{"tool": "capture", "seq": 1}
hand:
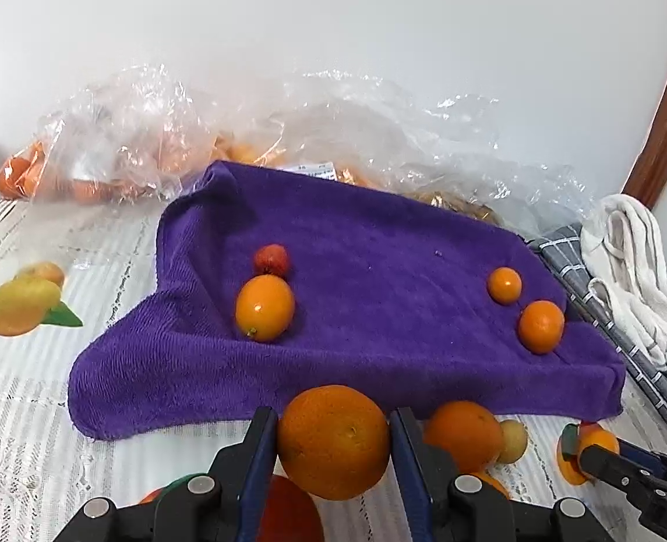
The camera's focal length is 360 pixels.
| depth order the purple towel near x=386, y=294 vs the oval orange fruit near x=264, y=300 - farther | the purple towel |
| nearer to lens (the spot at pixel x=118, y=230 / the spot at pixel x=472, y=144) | the spot at pixel x=118, y=230 |
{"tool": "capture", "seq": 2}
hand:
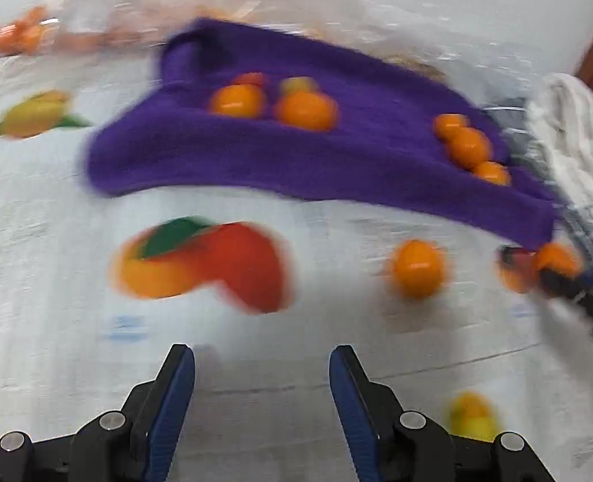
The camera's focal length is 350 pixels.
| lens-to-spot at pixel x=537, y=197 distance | 28 centimetres |
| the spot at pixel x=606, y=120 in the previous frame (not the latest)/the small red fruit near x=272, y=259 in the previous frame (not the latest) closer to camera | the small red fruit near x=272, y=259 in the previous frame (not the latest) |
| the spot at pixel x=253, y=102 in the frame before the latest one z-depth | 34 centimetres |
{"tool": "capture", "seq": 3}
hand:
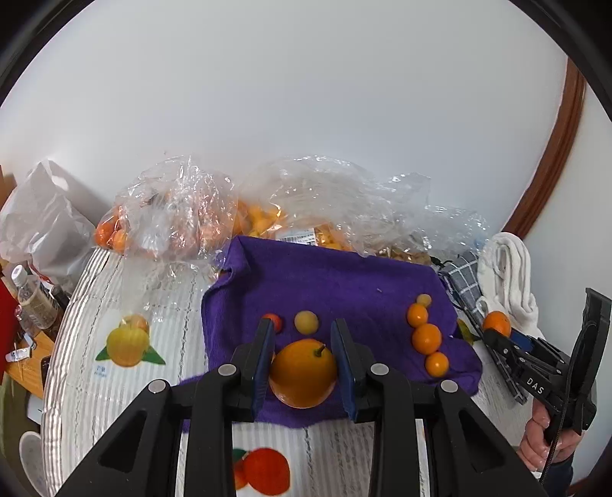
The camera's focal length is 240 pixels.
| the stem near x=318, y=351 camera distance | 10 centimetres |
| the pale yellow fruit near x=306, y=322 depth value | 25 centimetres |
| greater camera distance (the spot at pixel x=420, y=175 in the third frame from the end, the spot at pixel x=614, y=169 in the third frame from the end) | the spot at pixel x=614, y=169 in the third frame from the end |
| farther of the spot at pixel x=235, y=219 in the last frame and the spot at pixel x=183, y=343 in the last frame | the spot at pixel x=235, y=219 in the last frame |
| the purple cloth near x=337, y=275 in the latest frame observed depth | 34 centimetres |
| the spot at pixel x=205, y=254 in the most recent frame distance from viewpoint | 27 centimetres |
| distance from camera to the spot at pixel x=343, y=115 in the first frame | 34 centimetres |
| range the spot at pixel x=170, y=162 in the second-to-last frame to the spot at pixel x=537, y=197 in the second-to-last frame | 31 centimetres |
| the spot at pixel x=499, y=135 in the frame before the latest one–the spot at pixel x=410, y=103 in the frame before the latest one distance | 11 centimetres |
